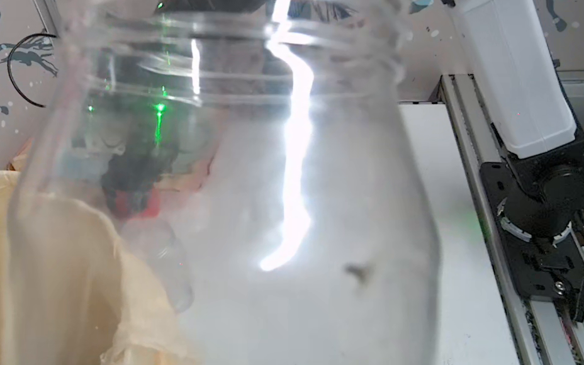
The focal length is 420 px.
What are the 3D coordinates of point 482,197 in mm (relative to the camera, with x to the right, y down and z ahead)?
(239, 17, 644)

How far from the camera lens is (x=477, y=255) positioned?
1.936 ft

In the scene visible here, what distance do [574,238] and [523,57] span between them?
27.5 cm

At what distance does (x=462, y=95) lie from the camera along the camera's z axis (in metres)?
0.79

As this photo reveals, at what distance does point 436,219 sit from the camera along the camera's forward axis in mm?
623

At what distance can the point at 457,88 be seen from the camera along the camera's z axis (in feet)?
2.64

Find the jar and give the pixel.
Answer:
(223, 123)

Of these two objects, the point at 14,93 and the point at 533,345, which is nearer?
the point at 533,345

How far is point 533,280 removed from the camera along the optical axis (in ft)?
1.83

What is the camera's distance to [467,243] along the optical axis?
0.60 meters

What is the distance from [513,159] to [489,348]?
0.607ft

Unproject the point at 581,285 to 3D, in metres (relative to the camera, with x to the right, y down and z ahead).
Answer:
(0.293, 0.100, 0.545)

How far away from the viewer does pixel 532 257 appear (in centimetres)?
57.1

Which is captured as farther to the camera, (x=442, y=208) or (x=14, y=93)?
(x=14, y=93)

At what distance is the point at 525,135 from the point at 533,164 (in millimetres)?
41

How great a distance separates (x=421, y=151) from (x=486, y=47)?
332mm

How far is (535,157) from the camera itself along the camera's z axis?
47.2 cm
